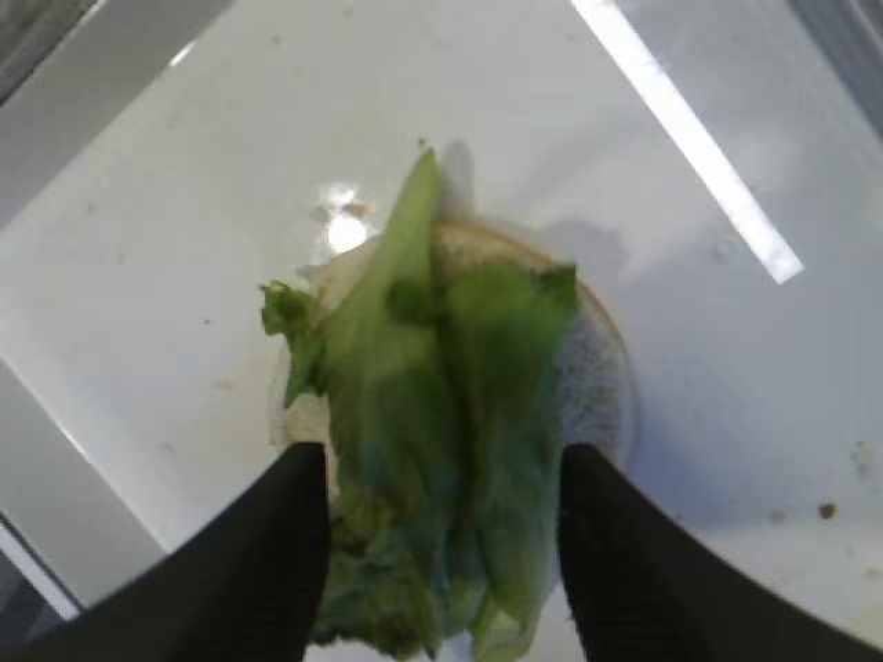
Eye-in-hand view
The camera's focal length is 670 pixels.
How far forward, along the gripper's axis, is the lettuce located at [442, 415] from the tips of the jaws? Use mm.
15 millimeters

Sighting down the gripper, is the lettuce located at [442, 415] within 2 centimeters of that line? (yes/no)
yes

